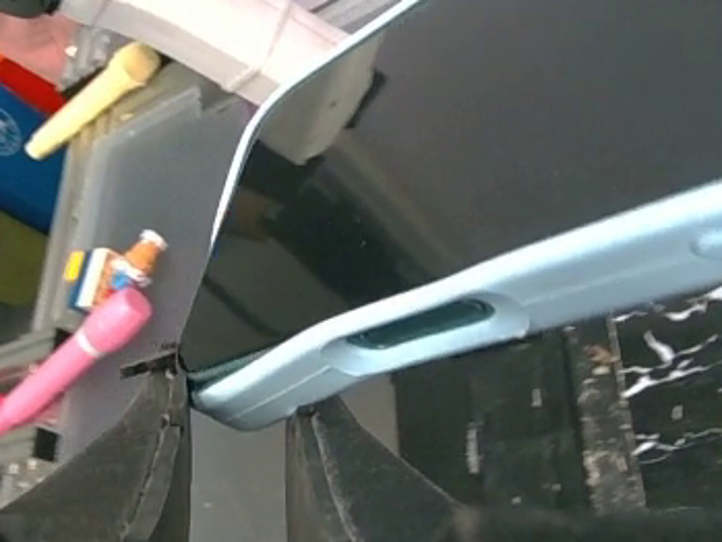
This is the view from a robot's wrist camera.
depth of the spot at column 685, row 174 0.084 meters
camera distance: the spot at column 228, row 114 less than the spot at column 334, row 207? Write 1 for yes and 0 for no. 0
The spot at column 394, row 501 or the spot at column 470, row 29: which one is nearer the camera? the spot at column 394, row 501
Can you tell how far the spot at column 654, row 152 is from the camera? 0.089 meters
